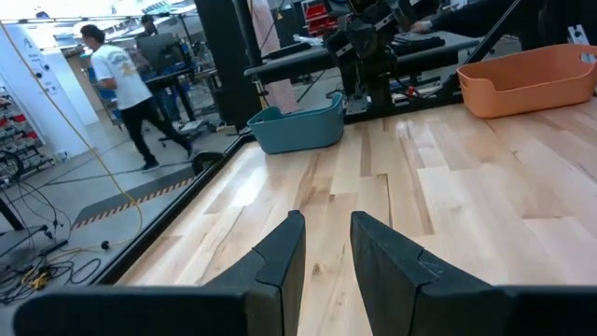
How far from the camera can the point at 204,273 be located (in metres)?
0.371

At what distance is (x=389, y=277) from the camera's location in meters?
0.071

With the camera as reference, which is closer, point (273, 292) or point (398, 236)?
point (273, 292)

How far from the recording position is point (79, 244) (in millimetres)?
2442

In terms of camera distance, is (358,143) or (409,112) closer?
(358,143)

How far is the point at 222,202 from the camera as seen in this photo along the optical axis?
0.534 m

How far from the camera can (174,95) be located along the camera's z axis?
4617mm

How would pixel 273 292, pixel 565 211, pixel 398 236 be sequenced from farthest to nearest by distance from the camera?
pixel 565 211 → pixel 398 236 → pixel 273 292

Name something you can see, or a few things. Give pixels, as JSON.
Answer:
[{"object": "person", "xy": [118, 79]}]

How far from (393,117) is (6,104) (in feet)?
19.087

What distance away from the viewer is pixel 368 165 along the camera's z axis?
51.1 centimetres

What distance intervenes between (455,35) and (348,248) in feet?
3.304

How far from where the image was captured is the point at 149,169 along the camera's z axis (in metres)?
3.805

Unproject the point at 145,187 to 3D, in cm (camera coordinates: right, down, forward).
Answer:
(-167.7, 17.6, 324.7)

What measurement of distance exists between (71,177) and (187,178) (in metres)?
2.176

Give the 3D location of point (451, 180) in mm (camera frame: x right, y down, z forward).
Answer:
(204, 13, 408)

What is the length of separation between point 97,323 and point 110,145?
6077mm

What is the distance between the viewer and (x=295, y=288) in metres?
0.076
